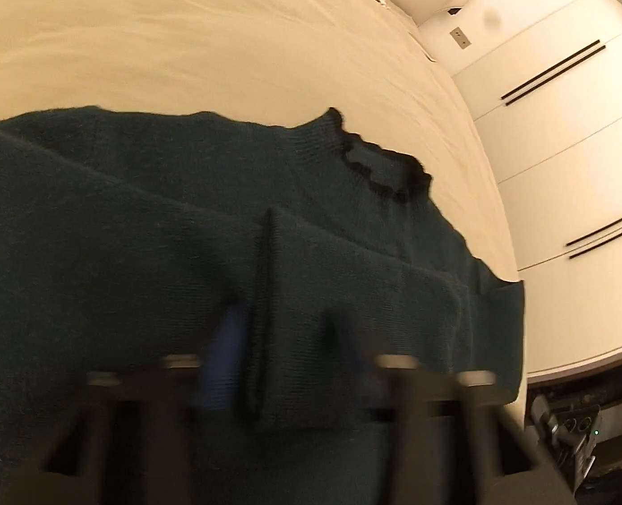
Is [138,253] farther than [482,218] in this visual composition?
No

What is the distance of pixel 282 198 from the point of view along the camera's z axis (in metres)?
0.16

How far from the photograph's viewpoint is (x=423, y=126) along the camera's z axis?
1.202 ft

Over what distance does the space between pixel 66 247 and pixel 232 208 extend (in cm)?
8.4

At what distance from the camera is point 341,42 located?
1.040ft

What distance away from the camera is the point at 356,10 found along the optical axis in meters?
0.47

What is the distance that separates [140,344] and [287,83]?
221mm

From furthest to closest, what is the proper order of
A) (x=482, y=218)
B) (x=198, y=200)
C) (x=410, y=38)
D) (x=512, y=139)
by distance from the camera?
(x=512, y=139)
(x=410, y=38)
(x=482, y=218)
(x=198, y=200)

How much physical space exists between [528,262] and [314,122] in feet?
4.57

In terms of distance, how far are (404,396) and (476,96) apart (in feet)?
6.76

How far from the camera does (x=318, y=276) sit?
14.5cm

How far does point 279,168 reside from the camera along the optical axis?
161mm

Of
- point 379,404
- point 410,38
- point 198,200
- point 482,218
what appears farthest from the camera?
point 410,38

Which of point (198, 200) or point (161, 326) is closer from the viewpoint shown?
point (161, 326)

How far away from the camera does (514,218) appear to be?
115.5 cm

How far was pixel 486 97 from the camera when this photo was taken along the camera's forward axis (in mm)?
1353

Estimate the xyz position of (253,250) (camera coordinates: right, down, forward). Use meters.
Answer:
(-0.028, -0.001, 0.134)

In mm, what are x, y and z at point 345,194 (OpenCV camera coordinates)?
(24, -40, 189)

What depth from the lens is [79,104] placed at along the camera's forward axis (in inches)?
3.77

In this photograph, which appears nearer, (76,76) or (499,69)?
(76,76)

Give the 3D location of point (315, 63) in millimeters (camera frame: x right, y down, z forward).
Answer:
(8, -199, 246)

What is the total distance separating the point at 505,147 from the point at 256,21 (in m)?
1.60
